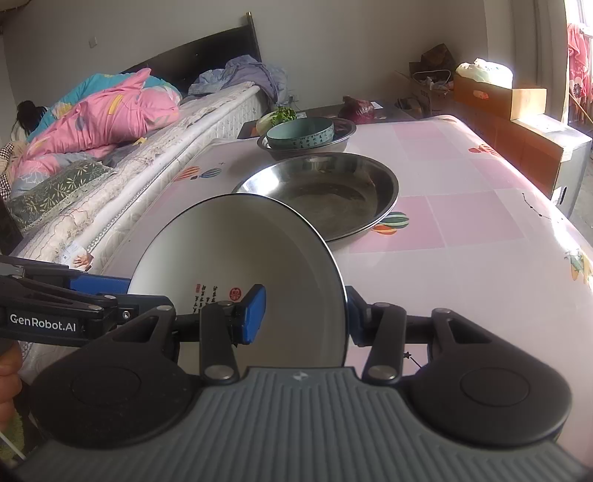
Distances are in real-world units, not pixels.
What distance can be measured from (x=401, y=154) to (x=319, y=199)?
0.183 m

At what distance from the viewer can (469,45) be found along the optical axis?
1127 millimetres

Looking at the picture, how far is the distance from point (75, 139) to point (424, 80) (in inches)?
74.11

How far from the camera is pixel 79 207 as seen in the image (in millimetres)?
377

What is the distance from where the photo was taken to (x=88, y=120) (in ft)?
2.192

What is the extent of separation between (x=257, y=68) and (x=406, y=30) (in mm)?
1061

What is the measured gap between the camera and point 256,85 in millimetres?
1410

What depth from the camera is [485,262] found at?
22.1cm

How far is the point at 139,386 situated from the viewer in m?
0.045

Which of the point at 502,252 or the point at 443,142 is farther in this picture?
the point at 443,142

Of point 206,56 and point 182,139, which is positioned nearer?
point 182,139

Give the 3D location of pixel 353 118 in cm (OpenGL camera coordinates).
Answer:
(13.6, 27.5, -65.6)

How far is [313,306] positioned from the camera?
135mm

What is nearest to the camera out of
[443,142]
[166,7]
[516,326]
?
[516,326]

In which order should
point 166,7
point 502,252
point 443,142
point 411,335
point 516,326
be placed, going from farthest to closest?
1. point 166,7
2. point 443,142
3. point 502,252
4. point 516,326
5. point 411,335

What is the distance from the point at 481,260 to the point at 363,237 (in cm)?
12.7

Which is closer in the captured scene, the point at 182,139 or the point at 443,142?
the point at 443,142

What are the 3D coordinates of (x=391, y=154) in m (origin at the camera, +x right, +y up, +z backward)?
(0.153, 0.122, -0.435)

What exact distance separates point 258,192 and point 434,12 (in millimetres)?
1981

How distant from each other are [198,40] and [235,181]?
1.786 m

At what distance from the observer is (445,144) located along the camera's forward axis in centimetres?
43.8

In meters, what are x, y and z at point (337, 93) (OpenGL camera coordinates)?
(0.264, 0.940, -1.790)

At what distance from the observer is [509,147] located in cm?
77.1
